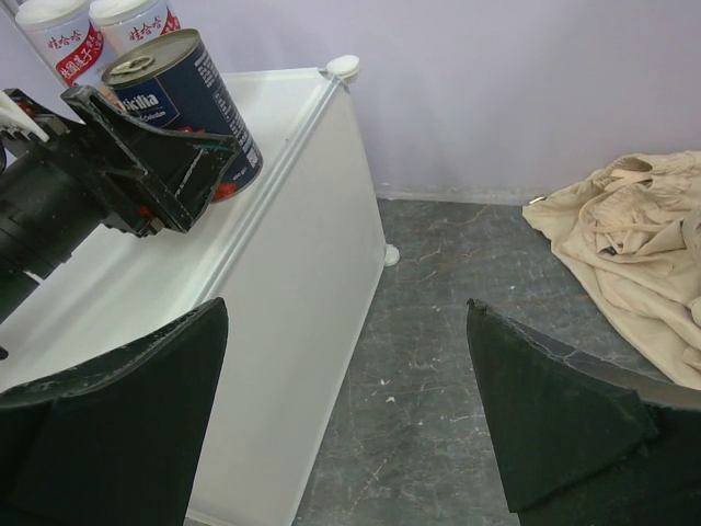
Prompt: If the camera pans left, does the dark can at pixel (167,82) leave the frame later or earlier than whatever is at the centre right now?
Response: Later.

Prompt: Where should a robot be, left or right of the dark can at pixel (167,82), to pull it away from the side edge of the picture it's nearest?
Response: Right.

